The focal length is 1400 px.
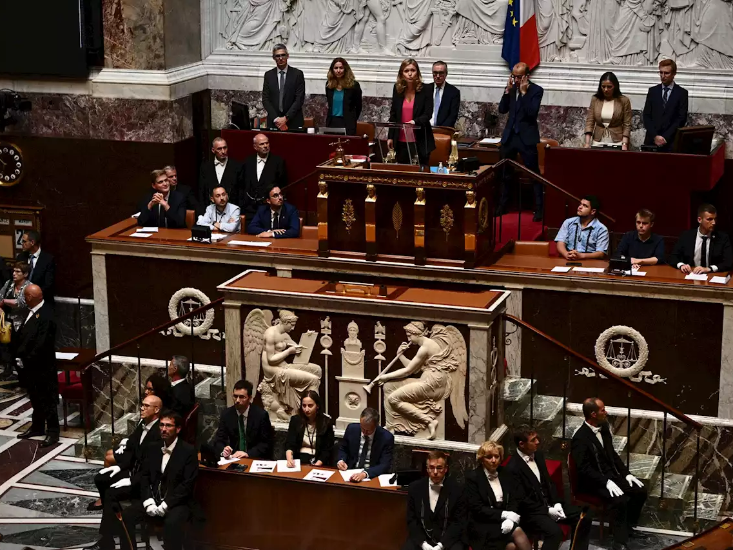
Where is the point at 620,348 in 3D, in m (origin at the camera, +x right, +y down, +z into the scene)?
(2.25, 0.65, 12.34)

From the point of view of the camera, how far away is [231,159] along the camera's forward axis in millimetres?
14699

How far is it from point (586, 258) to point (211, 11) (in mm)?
6394

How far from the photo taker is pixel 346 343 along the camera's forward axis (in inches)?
461

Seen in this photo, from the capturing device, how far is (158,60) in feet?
51.8

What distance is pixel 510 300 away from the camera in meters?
12.7

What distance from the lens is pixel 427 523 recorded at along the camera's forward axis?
33.3ft

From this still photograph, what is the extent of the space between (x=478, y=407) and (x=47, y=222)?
6.83m

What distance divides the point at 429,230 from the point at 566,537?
11.2 feet

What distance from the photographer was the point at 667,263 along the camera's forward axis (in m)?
12.6

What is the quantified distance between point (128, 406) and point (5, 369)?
257 centimetres

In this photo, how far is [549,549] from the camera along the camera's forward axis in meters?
10.3

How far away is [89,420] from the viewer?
14.2m

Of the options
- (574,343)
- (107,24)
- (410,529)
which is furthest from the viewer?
(107,24)

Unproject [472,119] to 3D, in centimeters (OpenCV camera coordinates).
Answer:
(123, -180, 1621)

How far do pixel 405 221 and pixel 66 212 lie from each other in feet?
16.2

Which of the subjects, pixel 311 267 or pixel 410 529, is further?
pixel 311 267

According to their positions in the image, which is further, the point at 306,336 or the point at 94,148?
the point at 94,148

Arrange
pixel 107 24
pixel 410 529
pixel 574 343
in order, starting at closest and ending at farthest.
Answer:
1. pixel 410 529
2. pixel 574 343
3. pixel 107 24

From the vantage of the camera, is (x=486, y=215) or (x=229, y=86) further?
(x=229, y=86)

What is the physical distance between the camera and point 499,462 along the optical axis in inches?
410

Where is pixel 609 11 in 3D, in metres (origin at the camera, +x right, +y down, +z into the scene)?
(2.72, -2.94, 15.61)

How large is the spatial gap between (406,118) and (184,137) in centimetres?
293
